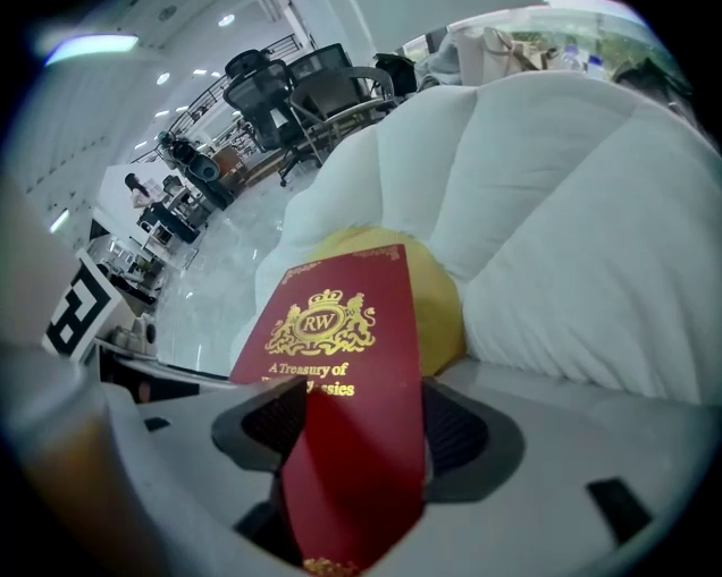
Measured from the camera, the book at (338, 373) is 3.8 in away.
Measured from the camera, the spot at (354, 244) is 14.4 in away.
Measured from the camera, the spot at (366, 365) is 3.8 in away.
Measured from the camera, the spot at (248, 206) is 61.2 in away.
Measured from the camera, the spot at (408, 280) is 4.9 in away.
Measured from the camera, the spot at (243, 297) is 30.9 in away.
